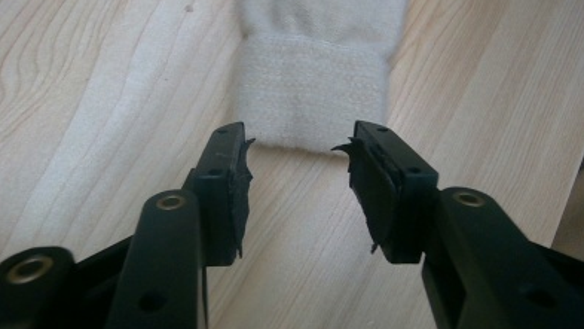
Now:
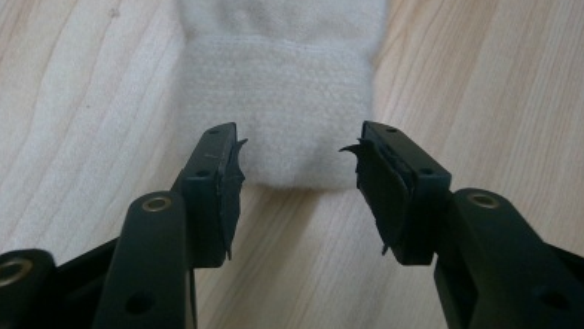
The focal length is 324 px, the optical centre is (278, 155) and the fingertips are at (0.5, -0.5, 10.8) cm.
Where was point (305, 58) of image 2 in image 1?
[337, 55]
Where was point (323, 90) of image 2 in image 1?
[349, 80]
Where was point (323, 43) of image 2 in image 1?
[351, 44]
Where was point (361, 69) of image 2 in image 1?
[380, 66]
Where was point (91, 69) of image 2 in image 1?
[169, 51]
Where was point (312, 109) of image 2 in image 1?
[340, 94]
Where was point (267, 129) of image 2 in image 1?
[306, 107]
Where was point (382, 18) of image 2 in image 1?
[399, 27]
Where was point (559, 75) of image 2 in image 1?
[546, 86]
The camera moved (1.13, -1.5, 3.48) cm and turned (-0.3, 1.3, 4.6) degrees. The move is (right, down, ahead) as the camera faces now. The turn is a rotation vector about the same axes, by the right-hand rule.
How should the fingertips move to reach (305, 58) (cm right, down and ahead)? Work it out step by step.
Same point in image 1: (337, 55)
Lens distortion: small, but there's too little parallax to triangulate reliably
Depth by eye ≈ 13.4 cm
Right of the camera = (x − centre x) × depth ÷ focal length = (305 − 278) × 13.4 ÷ 324 = 1.1 cm
Down from the camera = (y − centre y) × depth ÷ focal length = (58 − 155) × 13.4 ÷ 324 = -4.0 cm
From the fingertips = (right, down, depth) − fingertips = (1.1, -4.0, 13.4) − (0.5, -0.5, 10.8) = (0.6, -3.5, 2.6) cm
Would closing now pinch that exact spot? no
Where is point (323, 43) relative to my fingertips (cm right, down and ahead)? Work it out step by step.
Same point in image 1: (351, 44)
Lens distortion: small, but there's too little parallax to triangulate reliably
Depth by eye ≈ 13.7 cm
Right of the camera = (x − centre x) × depth ÷ focal length = (323 − 278) × 13.7 ÷ 324 = 1.9 cm
Down from the camera = (y − centre y) × depth ÷ focal length = (43 − 155) × 13.7 ÷ 324 = -4.7 cm
From the fingertips = (right, down, depth) − fingertips = (1.9, -4.7, 13.7) − (0.5, -0.5, 10.8) = (1.4, -4.2, 2.9) cm
Would closing now pinch that exact spot? no
